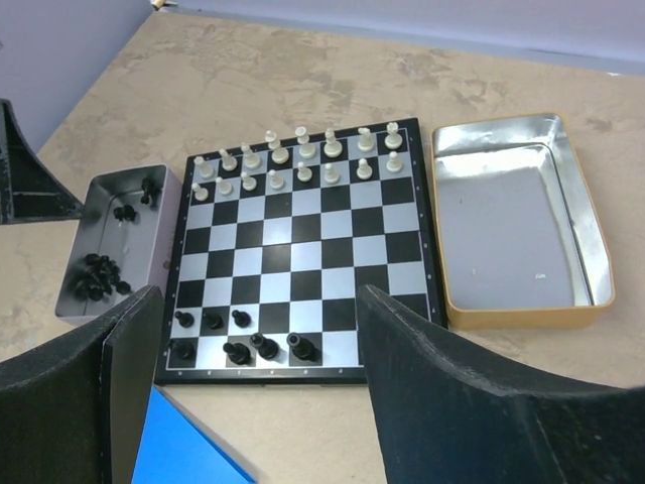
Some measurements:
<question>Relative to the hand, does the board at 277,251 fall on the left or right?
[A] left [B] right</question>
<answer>[B]</answer>
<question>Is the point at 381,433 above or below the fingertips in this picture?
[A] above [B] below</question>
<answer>[B]</answer>
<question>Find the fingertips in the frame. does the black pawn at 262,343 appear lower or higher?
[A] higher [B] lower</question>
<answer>[B]</answer>
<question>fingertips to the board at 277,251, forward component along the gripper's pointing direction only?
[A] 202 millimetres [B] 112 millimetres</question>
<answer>[A]</answer>
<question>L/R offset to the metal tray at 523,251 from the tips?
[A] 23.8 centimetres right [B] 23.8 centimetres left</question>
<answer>[A]</answer>
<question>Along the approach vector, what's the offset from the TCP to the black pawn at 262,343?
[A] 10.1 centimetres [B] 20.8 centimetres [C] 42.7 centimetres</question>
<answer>[A]</answer>
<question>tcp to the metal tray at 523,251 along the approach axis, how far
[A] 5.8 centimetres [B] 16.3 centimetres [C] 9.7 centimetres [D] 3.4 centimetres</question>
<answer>[B]</answer>
